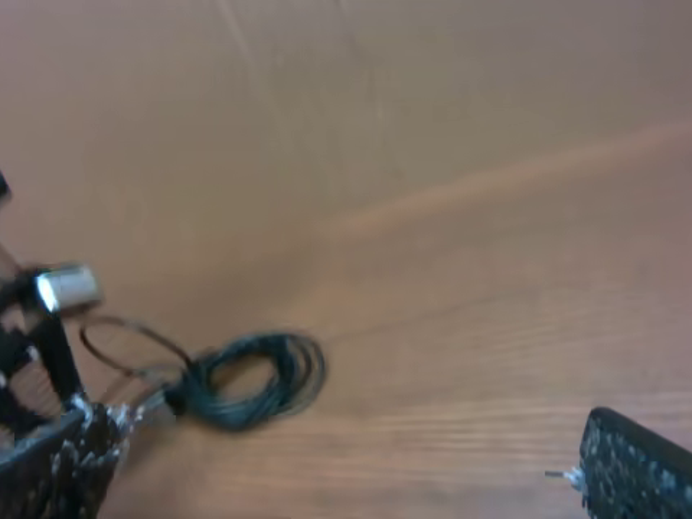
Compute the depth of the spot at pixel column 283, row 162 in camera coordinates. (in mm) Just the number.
664
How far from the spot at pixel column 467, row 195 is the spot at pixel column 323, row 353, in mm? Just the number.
258
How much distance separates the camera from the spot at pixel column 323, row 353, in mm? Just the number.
401
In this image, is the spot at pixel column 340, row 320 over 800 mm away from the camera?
No
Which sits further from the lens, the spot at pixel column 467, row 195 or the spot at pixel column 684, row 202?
spot at pixel column 467, row 195
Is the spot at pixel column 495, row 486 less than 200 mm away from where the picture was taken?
No
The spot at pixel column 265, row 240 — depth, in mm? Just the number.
673
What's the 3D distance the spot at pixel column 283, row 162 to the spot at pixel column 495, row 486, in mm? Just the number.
519
